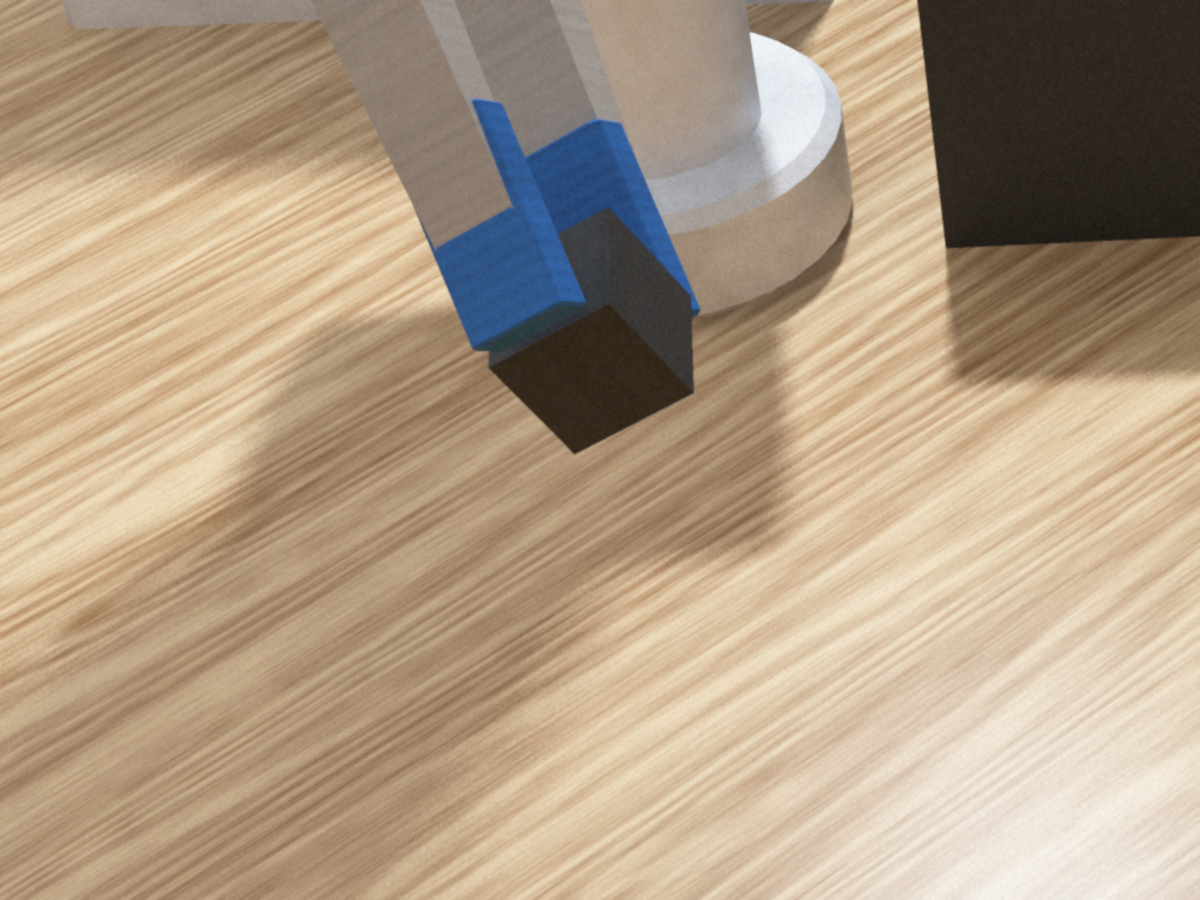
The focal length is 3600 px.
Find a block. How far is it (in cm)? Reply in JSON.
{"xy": [606, 341], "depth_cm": 54.3}
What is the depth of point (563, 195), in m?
0.576
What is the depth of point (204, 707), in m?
0.868
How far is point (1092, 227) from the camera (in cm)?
95.9
